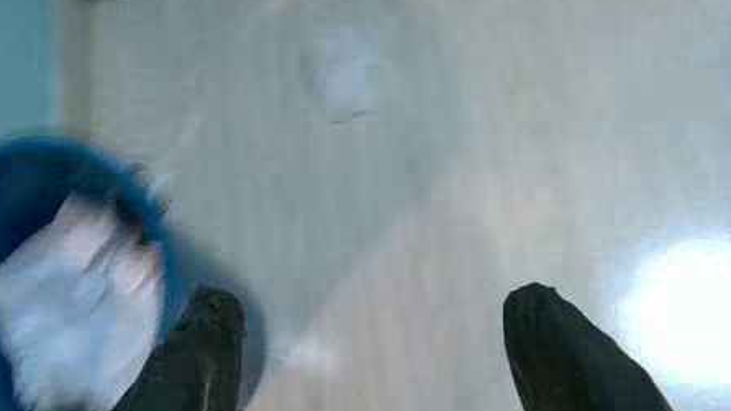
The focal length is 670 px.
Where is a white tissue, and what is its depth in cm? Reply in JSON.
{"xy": [72, 302], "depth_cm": 74.0}
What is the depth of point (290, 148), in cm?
87.8
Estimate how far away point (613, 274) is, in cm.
70.5
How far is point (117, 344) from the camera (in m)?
0.714
